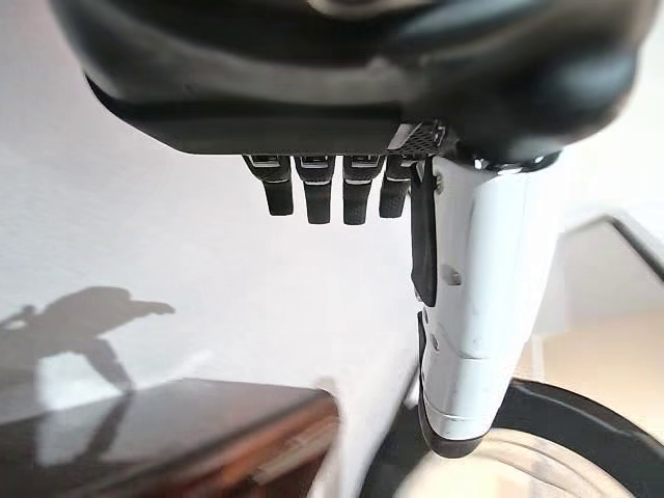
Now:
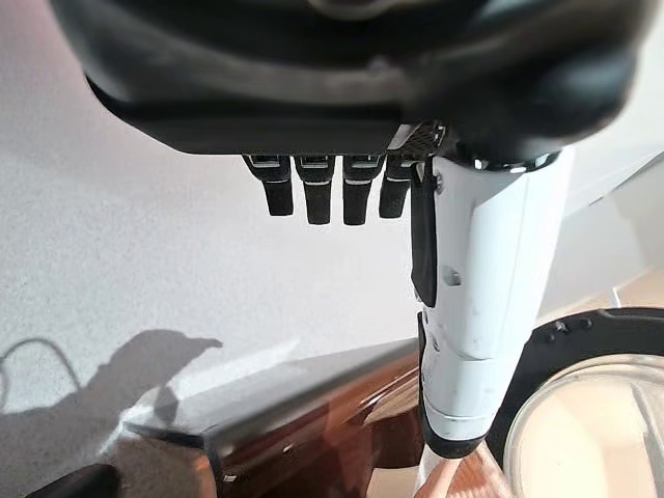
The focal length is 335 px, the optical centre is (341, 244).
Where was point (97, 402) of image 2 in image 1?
out of view
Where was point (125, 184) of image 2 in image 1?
[20, 144]
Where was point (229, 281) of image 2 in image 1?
[135, 278]
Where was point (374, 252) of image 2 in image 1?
[314, 264]
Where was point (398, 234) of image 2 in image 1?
[344, 248]
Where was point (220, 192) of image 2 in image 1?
[146, 172]
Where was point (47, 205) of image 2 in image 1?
out of view
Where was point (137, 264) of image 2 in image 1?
[15, 244]
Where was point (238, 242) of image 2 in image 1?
[156, 233]
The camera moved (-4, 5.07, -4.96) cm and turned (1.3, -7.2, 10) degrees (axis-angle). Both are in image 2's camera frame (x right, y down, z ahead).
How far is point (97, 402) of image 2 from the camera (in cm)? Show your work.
Match in image 1: out of view, so can't triangulate
Depth ~ 44.4 cm
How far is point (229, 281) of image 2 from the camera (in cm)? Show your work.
Match in image 1: (135, 278)
Lens distortion: small
Corrected for the turn = (135, 278) rotated by (-1.3, 7.2, -10) degrees = (197, 313)
Parallax in x = 197 - 229 = -32 px
Pixels from centre = 197 - 341 = -144 px
Depth = (focal length * move right - pixels from centre * move ahead) / parallax = (335 * (-4) - (-144) * (-4.96)) / (-32) = (-1340 - 714.24) / (-32) = -2054.24 / (-32) = 64.2 cm
